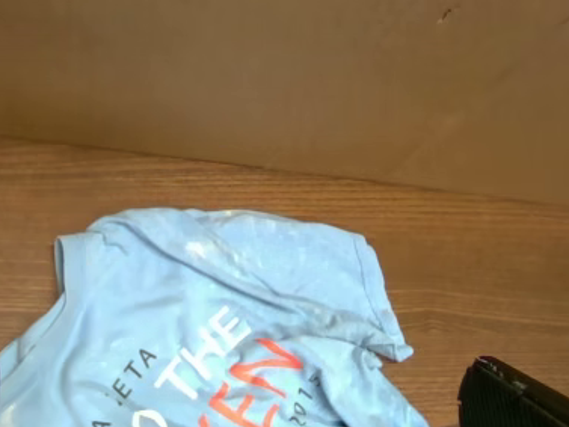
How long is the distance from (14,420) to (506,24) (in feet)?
1.506

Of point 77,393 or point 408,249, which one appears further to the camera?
point 408,249

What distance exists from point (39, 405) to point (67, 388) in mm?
21

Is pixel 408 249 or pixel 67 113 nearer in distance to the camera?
pixel 67 113

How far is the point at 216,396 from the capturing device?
0.399m

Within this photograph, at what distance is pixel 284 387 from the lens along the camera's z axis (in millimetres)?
424

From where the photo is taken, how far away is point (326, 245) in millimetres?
508

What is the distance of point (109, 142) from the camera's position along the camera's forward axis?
0.454 meters

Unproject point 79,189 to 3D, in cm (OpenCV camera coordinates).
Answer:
(-19.0, -2.2, 43.7)

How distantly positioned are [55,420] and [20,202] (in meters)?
0.184

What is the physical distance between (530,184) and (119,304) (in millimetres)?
516

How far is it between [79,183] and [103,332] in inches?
5.63

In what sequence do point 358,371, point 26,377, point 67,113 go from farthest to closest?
1. point 358,371
2. point 67,113
3. point 26,377

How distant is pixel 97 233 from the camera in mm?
413

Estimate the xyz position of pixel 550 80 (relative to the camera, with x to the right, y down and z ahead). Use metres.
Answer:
(0.229, -0.116, 0.446)

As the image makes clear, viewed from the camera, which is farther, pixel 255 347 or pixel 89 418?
pixel 255 347

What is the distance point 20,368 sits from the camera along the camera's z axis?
0.349m

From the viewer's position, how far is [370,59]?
1.281 feet

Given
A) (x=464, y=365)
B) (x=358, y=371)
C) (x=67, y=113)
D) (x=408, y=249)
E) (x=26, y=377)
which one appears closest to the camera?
(x=26, y=377)

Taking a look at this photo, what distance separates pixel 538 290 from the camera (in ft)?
2.024

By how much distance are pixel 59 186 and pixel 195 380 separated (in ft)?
0.695

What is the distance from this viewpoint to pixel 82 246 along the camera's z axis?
0.400 m

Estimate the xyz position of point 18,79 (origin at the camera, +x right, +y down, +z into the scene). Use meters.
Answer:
(-0.208, -0.105, 0.361)
